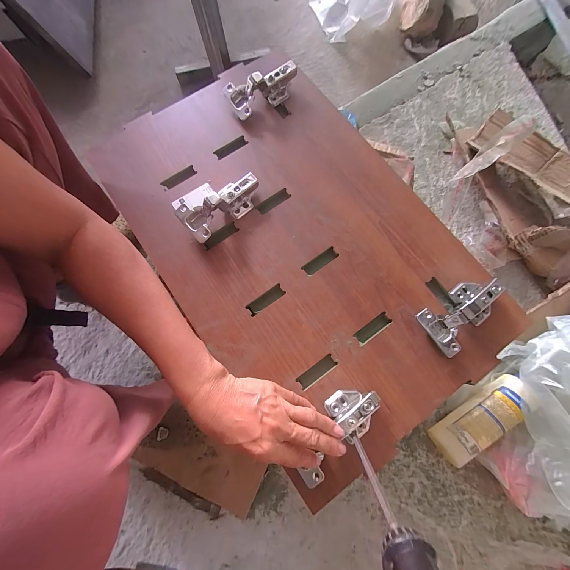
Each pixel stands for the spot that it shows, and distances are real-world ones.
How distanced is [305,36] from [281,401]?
1.248m

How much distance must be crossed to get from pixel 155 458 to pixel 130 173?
1.588 ft

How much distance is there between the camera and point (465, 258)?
332 millimetres

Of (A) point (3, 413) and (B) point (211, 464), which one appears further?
(B) point (211, 464)

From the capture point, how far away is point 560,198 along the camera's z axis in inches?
19.30

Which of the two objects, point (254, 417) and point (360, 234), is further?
point (360, 234)

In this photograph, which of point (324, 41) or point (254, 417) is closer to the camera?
point (254, 417)

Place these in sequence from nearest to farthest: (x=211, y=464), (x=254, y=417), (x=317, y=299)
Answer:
(x=254, y=417) → (x=317, y=299) → (x=211, y=464)

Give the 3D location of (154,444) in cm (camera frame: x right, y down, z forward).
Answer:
(-22.2, 27.0, 41.7)

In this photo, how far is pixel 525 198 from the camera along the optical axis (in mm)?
573

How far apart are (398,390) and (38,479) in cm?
31.4

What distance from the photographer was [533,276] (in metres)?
0.515

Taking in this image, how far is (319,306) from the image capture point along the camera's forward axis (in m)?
0.320

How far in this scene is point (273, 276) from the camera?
328mm

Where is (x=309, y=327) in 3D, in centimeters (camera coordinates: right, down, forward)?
(3.1, 5.4, 31.3)

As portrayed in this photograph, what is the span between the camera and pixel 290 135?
38.0 centimetres

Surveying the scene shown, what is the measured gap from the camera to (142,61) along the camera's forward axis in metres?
0.863

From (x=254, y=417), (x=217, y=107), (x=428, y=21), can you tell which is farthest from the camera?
(x=428, y=21)

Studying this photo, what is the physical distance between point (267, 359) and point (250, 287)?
0.094 meters

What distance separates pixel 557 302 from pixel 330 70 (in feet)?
2.972

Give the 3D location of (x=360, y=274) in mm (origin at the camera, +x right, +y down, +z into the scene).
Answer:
(102, -14, 331)

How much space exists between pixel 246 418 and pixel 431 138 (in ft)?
2.398

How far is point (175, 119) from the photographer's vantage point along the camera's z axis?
0.387 metres
